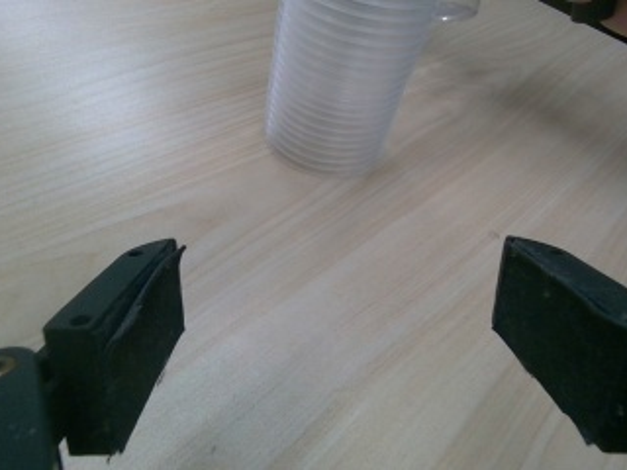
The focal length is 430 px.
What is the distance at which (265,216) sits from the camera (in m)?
0.207

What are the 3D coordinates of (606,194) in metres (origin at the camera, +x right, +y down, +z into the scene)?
(0.189, -0.026, 0.280)

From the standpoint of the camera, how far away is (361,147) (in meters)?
0.225

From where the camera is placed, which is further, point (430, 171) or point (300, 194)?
point (430, 171)

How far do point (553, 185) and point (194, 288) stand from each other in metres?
0.232

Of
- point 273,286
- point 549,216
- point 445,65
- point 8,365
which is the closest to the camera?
point 8,365

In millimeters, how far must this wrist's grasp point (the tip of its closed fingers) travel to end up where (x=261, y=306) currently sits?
72

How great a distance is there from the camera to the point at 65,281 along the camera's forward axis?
16.5cm

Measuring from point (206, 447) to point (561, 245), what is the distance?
0.210m

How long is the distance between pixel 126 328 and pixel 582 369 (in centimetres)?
7.7

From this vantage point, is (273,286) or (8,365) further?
(273,286)

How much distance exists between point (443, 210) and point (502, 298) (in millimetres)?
146

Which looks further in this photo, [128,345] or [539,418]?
[539,418]

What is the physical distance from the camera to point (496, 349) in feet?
0.614

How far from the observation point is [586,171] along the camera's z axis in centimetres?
29.4

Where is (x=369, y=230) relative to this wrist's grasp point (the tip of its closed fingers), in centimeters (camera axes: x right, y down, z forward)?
(2.3, -1.0, 10.2)

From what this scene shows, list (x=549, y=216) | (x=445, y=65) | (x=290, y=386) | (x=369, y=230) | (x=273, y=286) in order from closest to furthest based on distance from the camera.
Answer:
(x=290, y=386) < (x=273, y=286) < (x=369, y=230) < (x=549, y=216) < (x=445, y=65)

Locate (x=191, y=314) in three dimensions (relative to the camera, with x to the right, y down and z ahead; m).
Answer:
(-0.049, 0.032, 0.167)

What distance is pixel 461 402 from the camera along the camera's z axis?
168 mm

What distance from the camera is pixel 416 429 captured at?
0.517ft

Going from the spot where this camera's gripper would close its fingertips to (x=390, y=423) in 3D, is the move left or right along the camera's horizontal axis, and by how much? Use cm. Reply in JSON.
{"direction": "right", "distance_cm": 2.3}

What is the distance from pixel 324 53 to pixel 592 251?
0.184m

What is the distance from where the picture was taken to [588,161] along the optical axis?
30.3 centimetres

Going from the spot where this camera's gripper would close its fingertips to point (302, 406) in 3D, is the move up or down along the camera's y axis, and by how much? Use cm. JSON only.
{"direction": "down", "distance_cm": 5.5}

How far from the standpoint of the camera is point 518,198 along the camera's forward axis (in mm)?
258

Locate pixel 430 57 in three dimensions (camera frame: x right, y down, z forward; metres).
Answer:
(0.096, -0.147, 0.354)

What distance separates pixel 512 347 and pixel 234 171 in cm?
16.5
